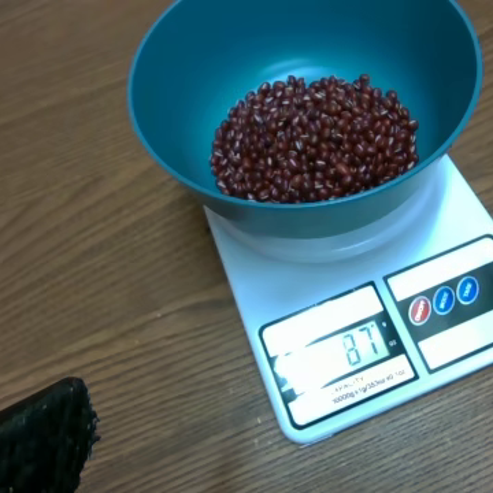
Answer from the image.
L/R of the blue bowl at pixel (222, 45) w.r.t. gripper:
Left
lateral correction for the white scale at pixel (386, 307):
Right: 4.1 cm
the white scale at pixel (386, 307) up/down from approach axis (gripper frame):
Down: 6.0 cm
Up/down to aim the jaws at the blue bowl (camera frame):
Up
